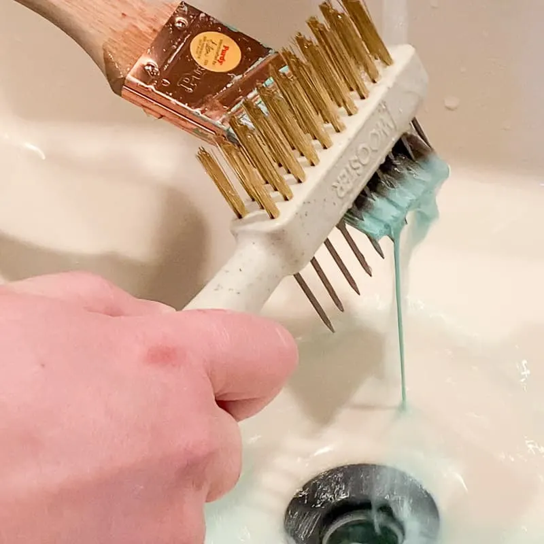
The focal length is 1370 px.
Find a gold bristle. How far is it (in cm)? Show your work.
Location: (313, 89)
Opposite edges: (285, 49), (341, 130)
Size in the image = sqrt((341 - 285)^2 + (130 - 49)^2) = 98 px
True size: about 3.1 cm
Depth = focal length * true size / size in the image = 1370 * 3.1 / 98 = 43.3 cm
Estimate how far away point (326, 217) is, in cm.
43.0
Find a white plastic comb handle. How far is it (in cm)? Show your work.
Location: (317, 194)
Opposite edges: (224, 308), (421, 65)
Size in the image = sqrt((421 - 224)^2 + (308 - 65)^2) = 313 px
True size: about 9.8 cm
Depth = focal length * true size / size in the image = 1370 * 9.8 / 313 = 42.9 cm
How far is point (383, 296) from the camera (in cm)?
54.2
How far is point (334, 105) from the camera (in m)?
0.44
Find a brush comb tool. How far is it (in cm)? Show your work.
Location: (333, 163)
Opposite edges: (257, 310), (379, 38)
Size in the image = sqrt((379 - 257)^2 + (310 - 38)^2) = 298 px
True size: about 9.5 cm
Depth = focal length * true size / size in the image = 1370 * 9.5 / 298 = 43.7 cm
